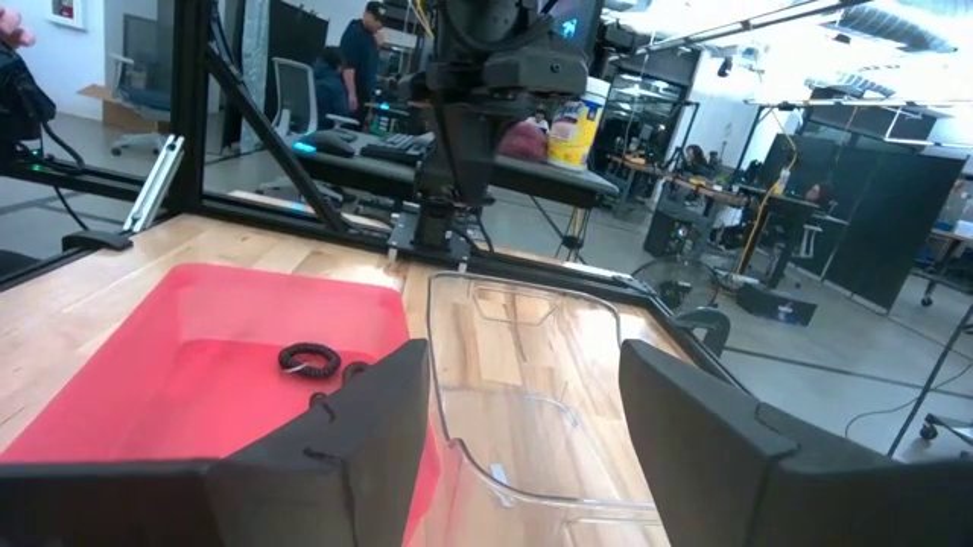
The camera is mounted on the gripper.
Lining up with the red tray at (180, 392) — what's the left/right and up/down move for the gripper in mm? 229 mm left / 147 mm down
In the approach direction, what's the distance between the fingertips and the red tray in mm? approx. 207 mm
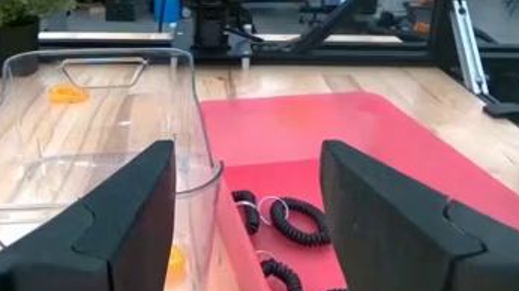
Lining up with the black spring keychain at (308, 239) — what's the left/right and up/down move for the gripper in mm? 65 mm right / 179 mm down
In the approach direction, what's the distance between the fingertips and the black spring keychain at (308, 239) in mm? approx. 204 mm
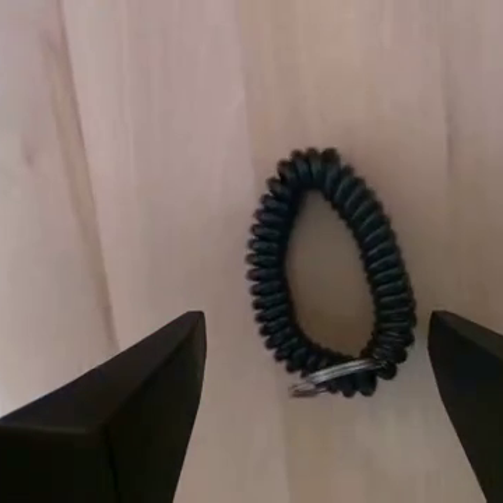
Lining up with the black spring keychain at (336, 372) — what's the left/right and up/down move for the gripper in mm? 4 mm right / 8 mm down
